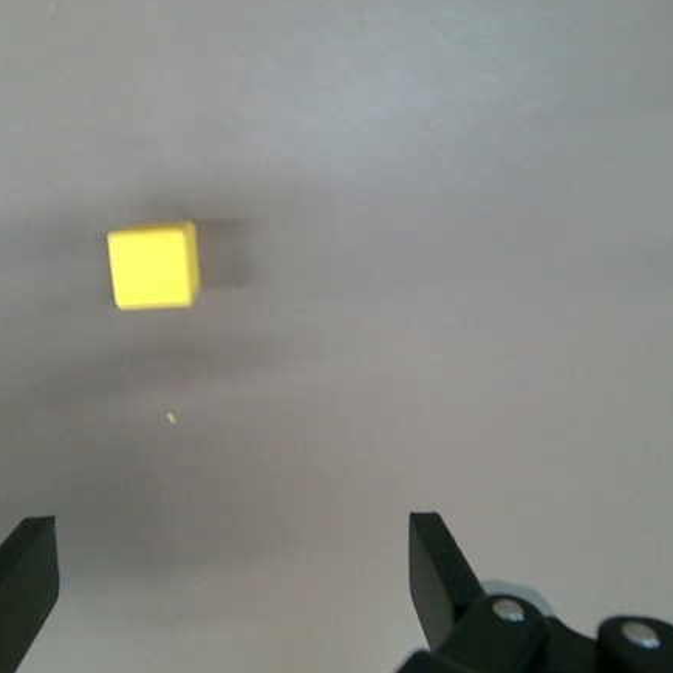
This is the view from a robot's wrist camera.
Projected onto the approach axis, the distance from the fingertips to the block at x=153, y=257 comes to 0.220 m.
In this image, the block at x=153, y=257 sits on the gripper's left.
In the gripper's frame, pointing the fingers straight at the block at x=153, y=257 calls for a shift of 0.061 m left and 0.066 m up.
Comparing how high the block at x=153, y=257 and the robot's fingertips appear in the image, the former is higher.
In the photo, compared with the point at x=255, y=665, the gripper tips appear higher.
